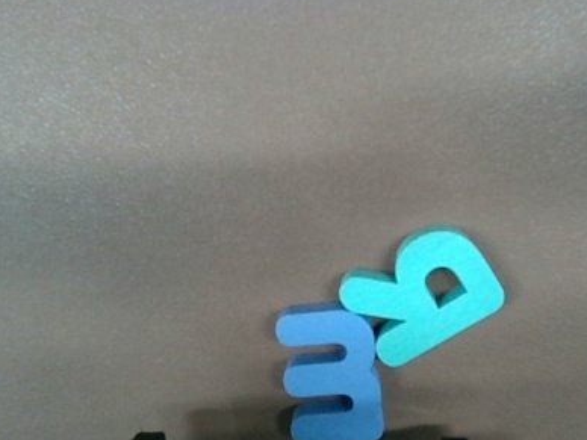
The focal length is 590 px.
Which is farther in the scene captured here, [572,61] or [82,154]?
[82,154]

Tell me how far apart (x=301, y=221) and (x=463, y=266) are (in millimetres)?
41

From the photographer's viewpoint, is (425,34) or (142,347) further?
(142,347)

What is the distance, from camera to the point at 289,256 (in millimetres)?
147

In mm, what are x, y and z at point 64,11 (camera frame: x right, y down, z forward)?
(-53, -49, 144)

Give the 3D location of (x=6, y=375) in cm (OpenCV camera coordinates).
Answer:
(-7.8, 4.3, 16.5)

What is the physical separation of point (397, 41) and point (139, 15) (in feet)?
0.197

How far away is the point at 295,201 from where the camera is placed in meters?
0.145

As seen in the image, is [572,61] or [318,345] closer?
[572,61]

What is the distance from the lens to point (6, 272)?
159 millimetres

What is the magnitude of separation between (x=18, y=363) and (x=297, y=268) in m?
0.082

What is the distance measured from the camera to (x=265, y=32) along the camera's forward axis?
0.454 ft

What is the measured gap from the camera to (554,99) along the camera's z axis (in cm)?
13.2

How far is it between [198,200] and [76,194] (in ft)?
0.103

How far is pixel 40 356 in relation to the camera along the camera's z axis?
0.162m

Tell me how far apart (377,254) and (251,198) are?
0.111 ft

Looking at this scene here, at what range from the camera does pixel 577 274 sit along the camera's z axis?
0.453ft

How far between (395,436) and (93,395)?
83 millimetres

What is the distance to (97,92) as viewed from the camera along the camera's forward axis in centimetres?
14.7

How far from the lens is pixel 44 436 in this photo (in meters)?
0.167

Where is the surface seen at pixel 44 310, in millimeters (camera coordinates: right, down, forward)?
(-66, 24, 159)
